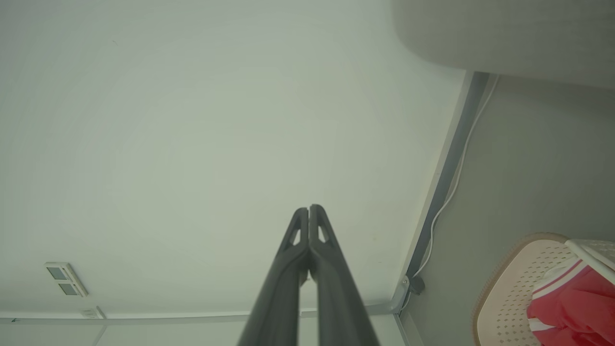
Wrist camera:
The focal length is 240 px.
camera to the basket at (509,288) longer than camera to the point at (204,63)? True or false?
False.
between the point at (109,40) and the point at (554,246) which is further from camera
The point at (109,40).
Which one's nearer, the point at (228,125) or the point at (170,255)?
The point at (228,125).
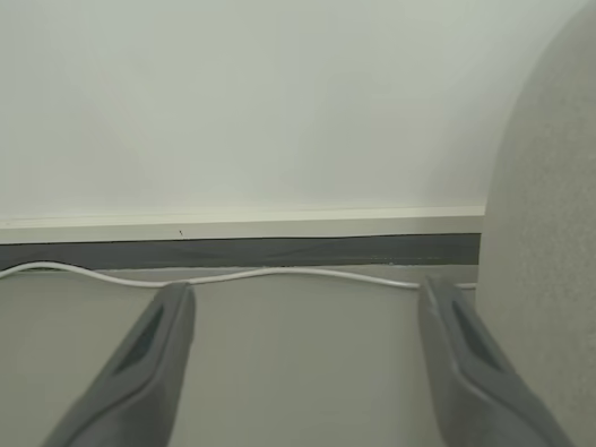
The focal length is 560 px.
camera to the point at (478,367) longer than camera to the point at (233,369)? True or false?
False.
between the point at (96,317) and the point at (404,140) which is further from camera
The point at (96,317).
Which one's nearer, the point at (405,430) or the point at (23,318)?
The point at (405,430).
